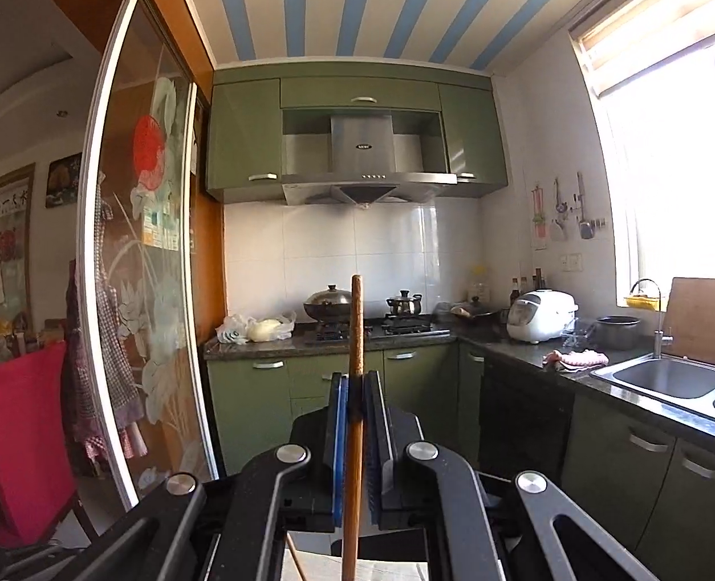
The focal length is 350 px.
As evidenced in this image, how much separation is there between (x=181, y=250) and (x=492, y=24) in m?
1.922

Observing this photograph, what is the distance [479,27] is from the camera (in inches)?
54.56

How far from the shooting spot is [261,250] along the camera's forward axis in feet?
6.989

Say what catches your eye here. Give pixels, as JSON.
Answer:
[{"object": "long dark brown chopstick", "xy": [355, 466]}, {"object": "red chair", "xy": [27, 437]}]

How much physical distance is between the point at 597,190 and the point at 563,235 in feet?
1.117

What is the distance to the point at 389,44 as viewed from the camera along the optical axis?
5.343 feet

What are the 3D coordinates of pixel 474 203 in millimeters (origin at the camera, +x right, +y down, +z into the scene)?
(818, -610, 2324)

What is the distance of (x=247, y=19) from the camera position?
1284mm

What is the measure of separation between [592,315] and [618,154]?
0.791 meters

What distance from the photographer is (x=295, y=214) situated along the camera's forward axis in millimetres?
2159

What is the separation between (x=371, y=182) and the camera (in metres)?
1.771

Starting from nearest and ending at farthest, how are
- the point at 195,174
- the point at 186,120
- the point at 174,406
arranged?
the point at 174,406 → the point at 186,120 → the point at 195,174

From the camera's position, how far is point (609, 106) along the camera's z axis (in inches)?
47.46

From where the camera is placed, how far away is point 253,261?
212.4cm

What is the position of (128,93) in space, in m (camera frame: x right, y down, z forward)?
(-0.724, -0.639, 0.813)

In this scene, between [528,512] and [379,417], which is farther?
[379,417]

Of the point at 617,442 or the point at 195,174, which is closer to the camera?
the point at 617,442

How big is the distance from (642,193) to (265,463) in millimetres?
1741
